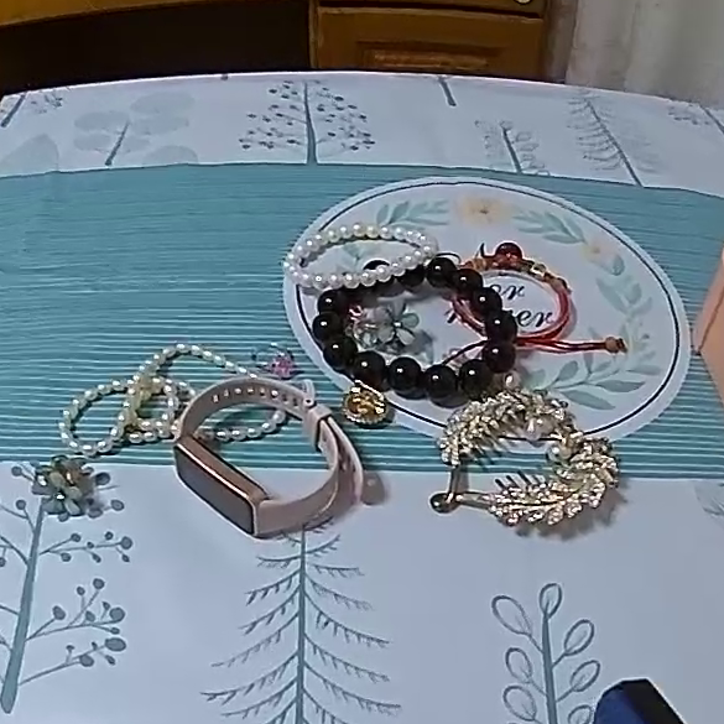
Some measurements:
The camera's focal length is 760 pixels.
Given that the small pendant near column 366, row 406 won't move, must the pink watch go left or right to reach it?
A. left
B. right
B

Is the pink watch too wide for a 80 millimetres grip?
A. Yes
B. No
B

